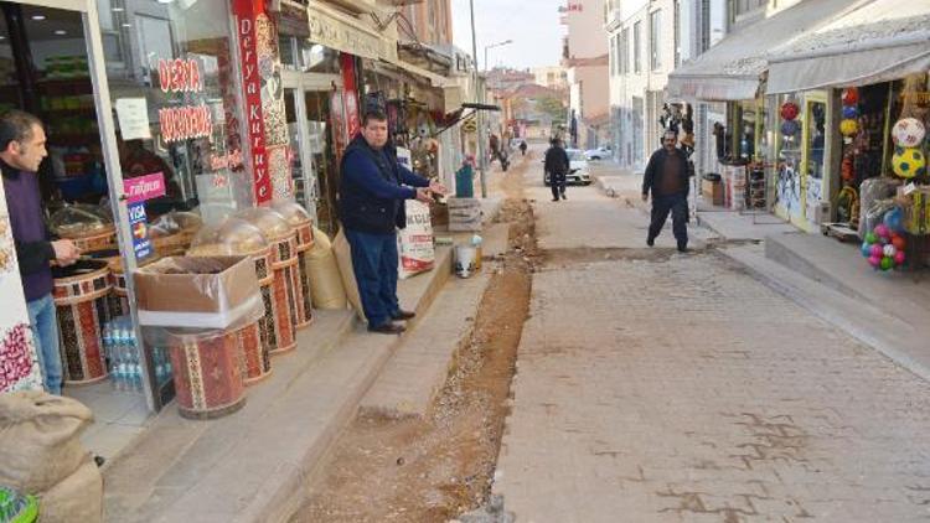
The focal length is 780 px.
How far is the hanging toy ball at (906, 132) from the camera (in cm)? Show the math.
Opposite edges: (891, 132), (926, 132)
Actual size ≈ 34.1 cm
Apparent size = 926 - 891 = 35 px
Depth = focal length × actual size / apparent size = 780 × 34.1 / 35 = 759.9 cm
